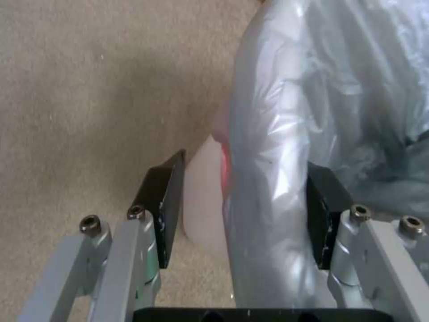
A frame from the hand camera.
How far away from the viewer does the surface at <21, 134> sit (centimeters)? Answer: 27.2 centimeters.
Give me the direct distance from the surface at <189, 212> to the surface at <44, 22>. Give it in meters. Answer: 0.293 meters.
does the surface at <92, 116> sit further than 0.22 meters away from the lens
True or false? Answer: True.
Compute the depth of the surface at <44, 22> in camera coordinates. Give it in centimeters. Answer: 30.9 centimeters.
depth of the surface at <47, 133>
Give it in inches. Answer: 11.1 inches.
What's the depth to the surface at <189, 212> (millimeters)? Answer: 300 millimeters.
